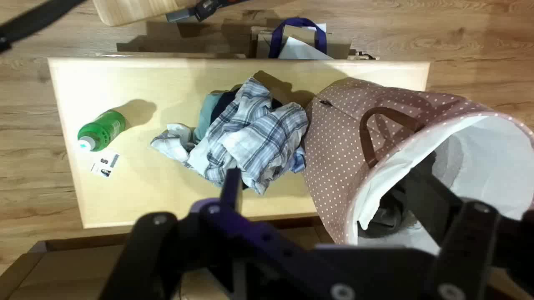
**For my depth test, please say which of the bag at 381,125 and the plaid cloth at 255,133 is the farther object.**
The plaid cloth.

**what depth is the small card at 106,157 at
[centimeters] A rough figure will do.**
87 centimeters.

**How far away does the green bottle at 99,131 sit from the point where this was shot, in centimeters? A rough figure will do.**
70 centimeters.

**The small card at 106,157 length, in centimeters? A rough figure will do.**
8 centimeters.

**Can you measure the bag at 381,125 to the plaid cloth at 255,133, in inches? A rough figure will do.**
11 inches.

